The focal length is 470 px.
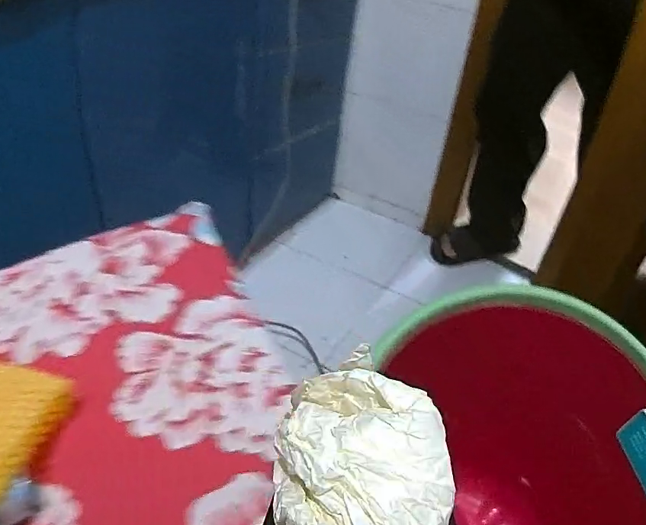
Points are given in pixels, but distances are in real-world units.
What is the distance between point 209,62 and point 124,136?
201 millimetres

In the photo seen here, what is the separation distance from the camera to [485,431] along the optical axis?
38.7 cm

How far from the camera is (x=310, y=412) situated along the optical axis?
10.3cm

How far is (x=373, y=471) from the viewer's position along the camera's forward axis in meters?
0.088

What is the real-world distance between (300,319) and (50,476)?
2.789ft

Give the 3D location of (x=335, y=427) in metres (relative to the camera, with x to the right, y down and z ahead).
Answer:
(0.003, 0.036, 0.098)

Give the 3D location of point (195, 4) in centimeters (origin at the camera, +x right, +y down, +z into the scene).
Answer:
(-20.6, -42.4, 66.0)

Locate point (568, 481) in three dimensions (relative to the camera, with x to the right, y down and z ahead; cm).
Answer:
(22.0, 18.7, 34.5)

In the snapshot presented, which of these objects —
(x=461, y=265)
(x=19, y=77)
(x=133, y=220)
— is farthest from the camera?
(x=461, y=265)

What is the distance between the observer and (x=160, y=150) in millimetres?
745

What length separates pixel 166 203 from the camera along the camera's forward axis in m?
0.811

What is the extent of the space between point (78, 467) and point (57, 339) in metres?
0.087

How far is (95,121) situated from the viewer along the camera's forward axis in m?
0.603

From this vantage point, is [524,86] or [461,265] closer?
[524,86]

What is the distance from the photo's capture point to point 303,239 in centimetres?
124.6

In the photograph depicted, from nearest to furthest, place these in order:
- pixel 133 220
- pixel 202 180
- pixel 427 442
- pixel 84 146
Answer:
pixel 427 442 < pixel 84 146 < pixel 133 220 < pixel 202 180

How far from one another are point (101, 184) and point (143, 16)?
26.0cm

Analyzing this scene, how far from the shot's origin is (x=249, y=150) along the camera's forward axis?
3.165ft

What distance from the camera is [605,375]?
29.9 centimetres

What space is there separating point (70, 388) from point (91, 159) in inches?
20.76

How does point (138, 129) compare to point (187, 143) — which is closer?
point (138, 129)

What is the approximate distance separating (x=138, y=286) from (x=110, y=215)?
487 mm

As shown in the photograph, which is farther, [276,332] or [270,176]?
[270,176]
